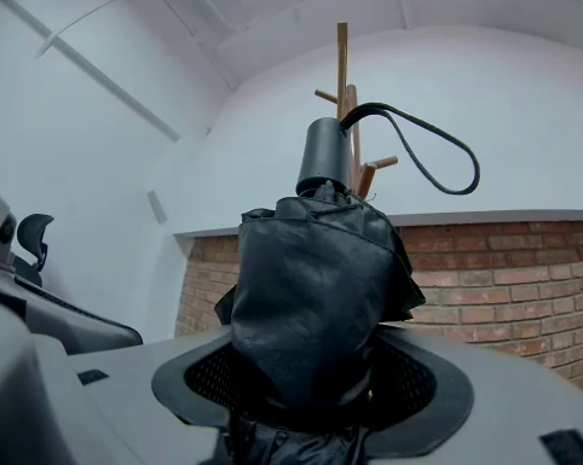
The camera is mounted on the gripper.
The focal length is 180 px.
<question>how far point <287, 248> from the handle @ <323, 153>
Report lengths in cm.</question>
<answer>6.9 centimeters or so.</answer>
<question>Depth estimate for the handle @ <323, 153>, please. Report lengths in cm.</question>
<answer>I'd estimate 11.1 centimeters.</answer>
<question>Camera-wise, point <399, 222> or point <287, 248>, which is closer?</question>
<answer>The closer one is point <287, 248>.</answer>
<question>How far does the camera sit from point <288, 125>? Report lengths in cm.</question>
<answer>Roughly 90.7 centimeters.</answer>
